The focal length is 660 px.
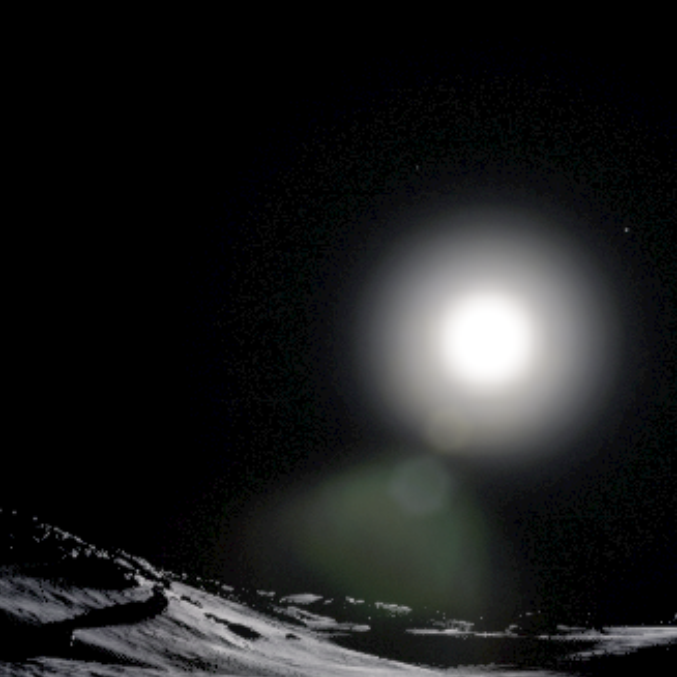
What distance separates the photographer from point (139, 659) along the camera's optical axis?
46.7ft

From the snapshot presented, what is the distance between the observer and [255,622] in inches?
1044

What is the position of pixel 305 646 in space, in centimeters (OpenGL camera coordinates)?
(-110, -1082, -2135)

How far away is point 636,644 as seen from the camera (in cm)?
2222

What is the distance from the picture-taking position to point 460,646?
25080 millimetres

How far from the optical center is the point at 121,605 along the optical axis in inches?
732

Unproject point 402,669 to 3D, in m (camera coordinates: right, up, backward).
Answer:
(2.12, -11.27, -20.23)

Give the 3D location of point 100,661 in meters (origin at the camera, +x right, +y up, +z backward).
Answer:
(-4.90, -6.98, -13.64)

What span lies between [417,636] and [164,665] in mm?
16464

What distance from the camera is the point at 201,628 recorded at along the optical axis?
1919 cm

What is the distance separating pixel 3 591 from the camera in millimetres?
16561

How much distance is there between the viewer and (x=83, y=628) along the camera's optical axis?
50.4ft

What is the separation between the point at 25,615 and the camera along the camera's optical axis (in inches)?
590
